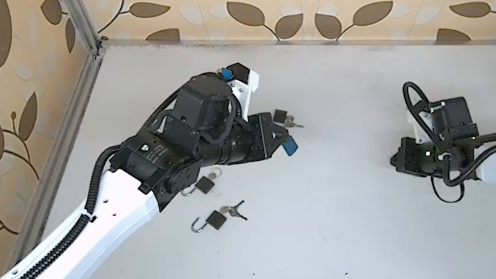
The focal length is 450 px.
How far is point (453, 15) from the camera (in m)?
1.199
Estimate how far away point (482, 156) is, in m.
0.647
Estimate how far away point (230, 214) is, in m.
0.927
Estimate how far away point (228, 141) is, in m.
0.613
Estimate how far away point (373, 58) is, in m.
1.217
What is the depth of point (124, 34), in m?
1.255
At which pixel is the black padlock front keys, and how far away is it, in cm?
(217, 219), 91.5 cm
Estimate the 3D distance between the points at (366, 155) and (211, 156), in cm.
48.9
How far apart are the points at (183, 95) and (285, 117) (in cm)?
54.5
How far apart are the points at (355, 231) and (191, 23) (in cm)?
68.7
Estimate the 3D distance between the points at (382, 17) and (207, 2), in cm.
46.1
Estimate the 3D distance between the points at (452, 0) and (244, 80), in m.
0.715
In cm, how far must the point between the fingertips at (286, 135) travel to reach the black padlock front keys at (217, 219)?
29.5
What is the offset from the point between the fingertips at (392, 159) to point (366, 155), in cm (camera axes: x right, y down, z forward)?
-5.1, -0.5, 2.8
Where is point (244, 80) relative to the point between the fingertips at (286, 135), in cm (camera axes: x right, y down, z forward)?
-6.3, -8.8, -5.5
